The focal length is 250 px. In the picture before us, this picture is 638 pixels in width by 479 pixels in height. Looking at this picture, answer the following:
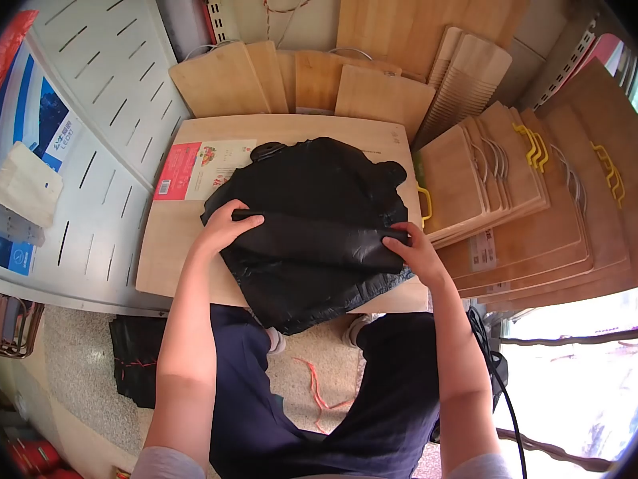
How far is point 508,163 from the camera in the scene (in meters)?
0.432

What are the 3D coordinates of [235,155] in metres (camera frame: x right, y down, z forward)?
(-0.207, -0.211, 0.564)

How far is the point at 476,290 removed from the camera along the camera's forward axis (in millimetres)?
578

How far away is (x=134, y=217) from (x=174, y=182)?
14.6cm

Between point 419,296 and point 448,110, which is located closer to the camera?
point 419,296

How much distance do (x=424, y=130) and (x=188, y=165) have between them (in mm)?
722

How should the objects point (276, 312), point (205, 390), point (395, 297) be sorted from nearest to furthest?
1. point (205, 390)
2. point (276, 312)
3. point (395, 297)

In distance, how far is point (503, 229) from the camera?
0.638 meters

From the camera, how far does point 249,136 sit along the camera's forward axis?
599 millimetres

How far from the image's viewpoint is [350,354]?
2.625ft

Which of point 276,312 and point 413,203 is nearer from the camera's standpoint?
point 276,312

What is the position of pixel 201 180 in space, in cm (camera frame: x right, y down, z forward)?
(-28.9, -14.4, 54.4)

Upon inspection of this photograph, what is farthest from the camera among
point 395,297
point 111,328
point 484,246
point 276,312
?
point 111,328

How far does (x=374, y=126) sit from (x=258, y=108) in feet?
1.171

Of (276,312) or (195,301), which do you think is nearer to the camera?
(195,301)

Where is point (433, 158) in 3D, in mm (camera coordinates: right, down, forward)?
(306, -214, 578)

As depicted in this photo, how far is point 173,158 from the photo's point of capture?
1.841 feet

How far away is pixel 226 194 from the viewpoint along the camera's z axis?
1.695ft

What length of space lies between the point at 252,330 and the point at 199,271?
186 mm

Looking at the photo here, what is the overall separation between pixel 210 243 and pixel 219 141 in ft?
1.180

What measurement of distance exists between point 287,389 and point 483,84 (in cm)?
114.1

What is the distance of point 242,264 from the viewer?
0.460 m

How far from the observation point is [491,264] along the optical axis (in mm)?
531
